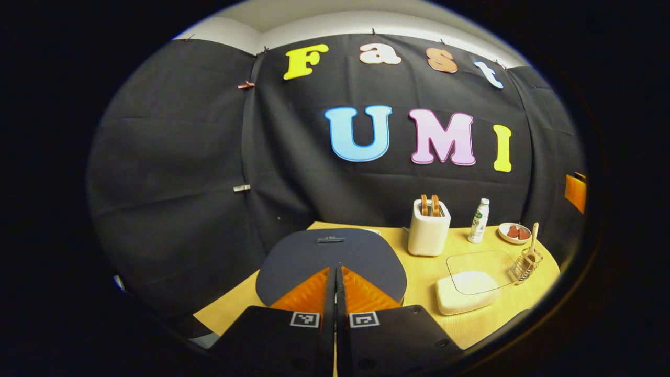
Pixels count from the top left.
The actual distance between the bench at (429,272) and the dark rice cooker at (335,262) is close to 36.9 centimeters.
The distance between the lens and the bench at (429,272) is 39.5 centimeters.
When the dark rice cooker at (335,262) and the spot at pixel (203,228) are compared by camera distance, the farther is the spot at pixel (203,228).
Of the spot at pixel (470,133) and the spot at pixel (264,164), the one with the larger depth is the spot at pixel (264,164).
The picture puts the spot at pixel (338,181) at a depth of 82.7 centimeters.
